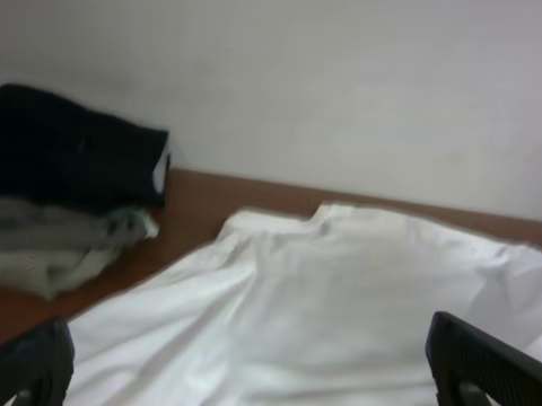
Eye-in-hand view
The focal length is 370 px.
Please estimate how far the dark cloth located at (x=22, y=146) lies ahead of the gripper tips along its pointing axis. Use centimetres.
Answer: 31.7 centimetres
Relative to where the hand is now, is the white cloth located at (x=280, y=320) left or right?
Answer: right
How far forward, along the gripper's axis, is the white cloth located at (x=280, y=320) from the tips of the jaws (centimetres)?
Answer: 19.6 centimetres
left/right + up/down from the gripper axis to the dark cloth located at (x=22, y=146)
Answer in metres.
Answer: left: 0.255 metres; down: 0.047 metres
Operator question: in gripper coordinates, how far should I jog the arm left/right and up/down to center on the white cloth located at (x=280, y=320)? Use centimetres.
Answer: right: 2.7 centimetres; down: 18.4 centimetres
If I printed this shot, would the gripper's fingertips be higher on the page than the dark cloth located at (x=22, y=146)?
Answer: no
